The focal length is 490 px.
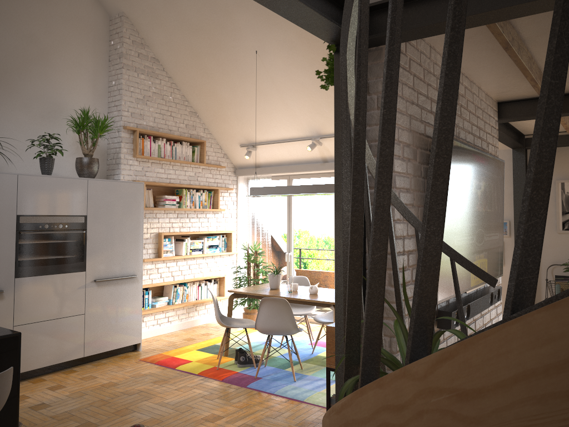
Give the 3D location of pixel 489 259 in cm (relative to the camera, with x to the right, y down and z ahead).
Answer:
(134, 44, 323)

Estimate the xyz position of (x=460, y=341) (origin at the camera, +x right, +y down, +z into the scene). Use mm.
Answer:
(285, 241, 799)

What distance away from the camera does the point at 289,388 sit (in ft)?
14.7

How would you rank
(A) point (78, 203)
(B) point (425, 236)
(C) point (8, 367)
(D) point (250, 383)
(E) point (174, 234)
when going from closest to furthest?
(B) point (425, 236) → (C) point (8, 367) → (D) point (250, 383) → (A) point (78, 203) → (E) point (174, 234)

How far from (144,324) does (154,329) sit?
0.16 meters

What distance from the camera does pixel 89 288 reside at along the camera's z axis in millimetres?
5287

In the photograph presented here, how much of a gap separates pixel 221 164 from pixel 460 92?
5.17m

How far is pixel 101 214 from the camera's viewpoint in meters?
5.44

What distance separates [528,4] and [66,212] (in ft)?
15.3

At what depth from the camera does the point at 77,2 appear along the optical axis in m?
6.13

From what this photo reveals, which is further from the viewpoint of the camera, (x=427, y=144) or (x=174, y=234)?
(x=174, y=234)

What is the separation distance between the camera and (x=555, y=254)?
17.6 ft

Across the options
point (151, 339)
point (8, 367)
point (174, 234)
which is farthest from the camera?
point (174, 234)

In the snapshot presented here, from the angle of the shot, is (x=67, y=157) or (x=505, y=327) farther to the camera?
(x=67, y=157)

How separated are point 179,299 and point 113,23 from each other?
386 centimetres

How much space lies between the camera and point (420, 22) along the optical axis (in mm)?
2061

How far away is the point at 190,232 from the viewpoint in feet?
23.3

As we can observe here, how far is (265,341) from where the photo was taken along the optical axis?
6234 millimetres

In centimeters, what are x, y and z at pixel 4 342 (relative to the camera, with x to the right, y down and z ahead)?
(-166, 88, 291)

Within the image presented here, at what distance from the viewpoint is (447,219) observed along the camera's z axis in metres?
2.49

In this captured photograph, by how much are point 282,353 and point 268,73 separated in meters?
3.40

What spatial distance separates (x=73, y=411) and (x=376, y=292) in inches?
151

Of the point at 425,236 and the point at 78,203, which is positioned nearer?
the point at 425,236
